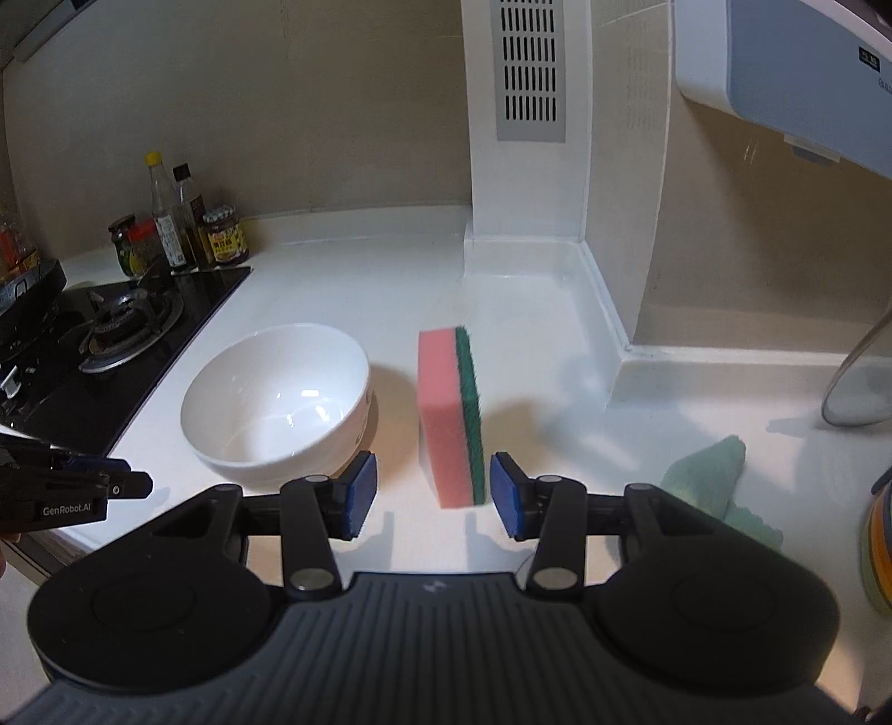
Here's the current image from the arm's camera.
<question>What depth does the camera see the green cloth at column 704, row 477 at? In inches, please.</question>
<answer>8.7 in.</answer>
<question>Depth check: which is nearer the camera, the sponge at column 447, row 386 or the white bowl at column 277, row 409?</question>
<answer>The sponge.</answer>
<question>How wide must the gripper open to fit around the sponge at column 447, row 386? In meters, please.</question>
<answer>0.032 m.</answer>
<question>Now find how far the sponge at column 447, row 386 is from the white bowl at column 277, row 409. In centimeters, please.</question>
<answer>20.3 cm.</answer>
